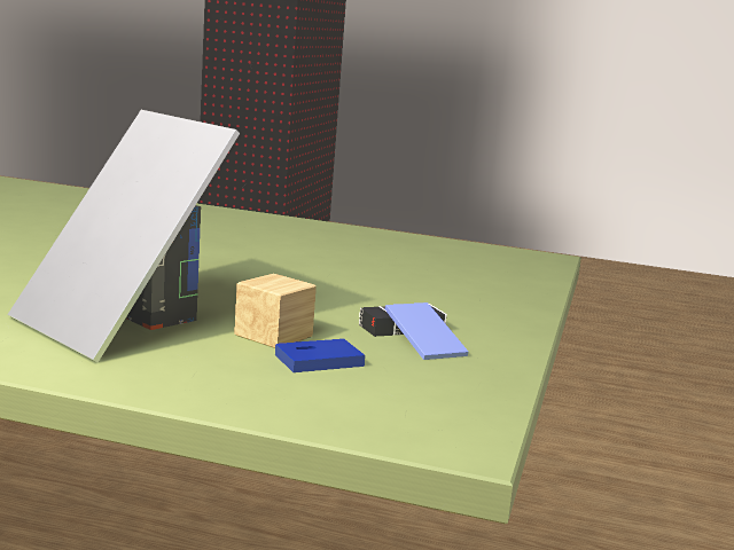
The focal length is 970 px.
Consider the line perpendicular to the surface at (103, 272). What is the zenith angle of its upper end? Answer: 53°.
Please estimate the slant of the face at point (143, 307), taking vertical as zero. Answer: 0°.
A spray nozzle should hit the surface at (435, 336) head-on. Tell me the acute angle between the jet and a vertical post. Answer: 15°.
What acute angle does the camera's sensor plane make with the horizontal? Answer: 75°.
